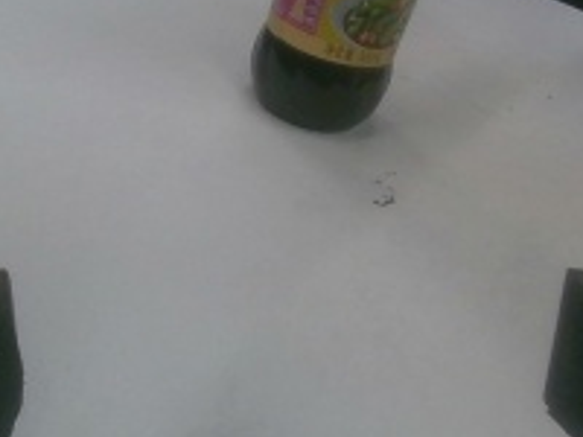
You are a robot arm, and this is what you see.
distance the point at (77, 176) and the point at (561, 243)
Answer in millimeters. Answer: 203 mm
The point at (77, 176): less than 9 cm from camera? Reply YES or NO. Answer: NO
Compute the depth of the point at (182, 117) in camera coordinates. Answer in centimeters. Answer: 27.7 cm
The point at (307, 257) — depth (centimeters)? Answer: 22.8 cm
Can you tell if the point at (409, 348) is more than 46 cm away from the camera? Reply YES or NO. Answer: NO
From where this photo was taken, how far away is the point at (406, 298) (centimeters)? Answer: 22.6 cm
